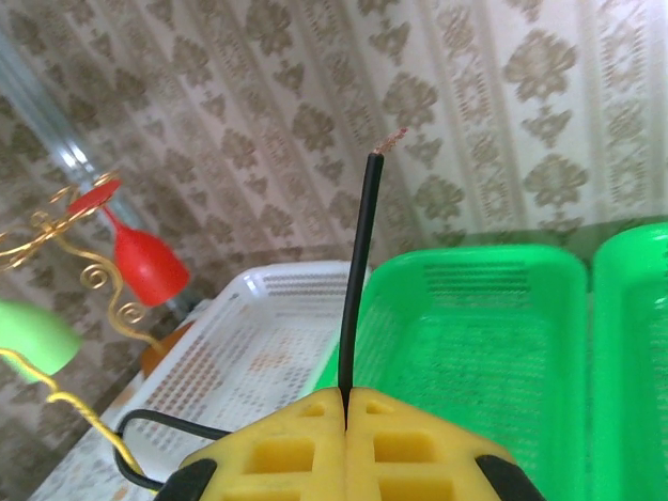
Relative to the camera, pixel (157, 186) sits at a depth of 77.7 cm.
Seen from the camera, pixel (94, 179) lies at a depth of 80.3 cm.
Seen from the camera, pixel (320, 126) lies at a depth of 56.3 cm.
